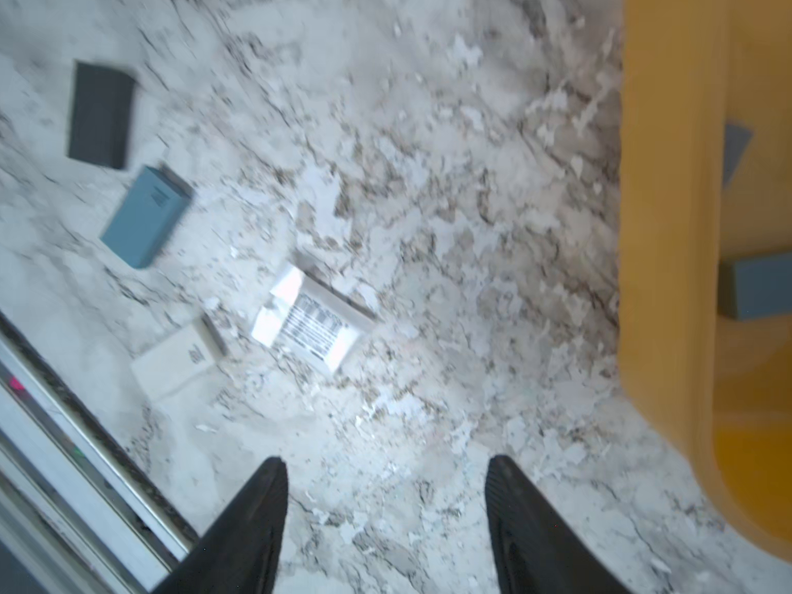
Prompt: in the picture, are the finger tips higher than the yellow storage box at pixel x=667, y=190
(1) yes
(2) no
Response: (2) no

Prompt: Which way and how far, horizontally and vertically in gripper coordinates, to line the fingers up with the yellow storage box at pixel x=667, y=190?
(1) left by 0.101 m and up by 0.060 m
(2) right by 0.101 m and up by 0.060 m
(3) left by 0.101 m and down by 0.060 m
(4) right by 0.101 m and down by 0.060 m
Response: (2) right by 0.101 m and up by 0.060 m

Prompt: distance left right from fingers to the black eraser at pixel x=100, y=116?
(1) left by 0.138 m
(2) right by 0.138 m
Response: (1) left by 0.138 m

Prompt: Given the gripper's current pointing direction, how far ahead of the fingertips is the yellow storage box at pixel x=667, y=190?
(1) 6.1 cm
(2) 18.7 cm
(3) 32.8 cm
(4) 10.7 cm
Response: (1) 6.1 cm

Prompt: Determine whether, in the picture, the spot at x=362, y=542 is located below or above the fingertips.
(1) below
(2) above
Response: (1) below

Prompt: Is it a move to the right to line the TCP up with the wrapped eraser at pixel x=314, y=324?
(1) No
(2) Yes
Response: (1) No

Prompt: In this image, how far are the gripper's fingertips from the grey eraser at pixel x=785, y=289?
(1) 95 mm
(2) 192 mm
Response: (2) 192 mm

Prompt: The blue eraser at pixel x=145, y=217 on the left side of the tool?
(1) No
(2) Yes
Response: (2) Yes

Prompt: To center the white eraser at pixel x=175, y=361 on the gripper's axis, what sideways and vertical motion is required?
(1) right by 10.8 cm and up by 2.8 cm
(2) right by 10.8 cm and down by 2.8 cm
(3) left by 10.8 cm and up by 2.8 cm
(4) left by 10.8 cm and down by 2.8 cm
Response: (4) left by 10.8 cm and down by 2.8 cm

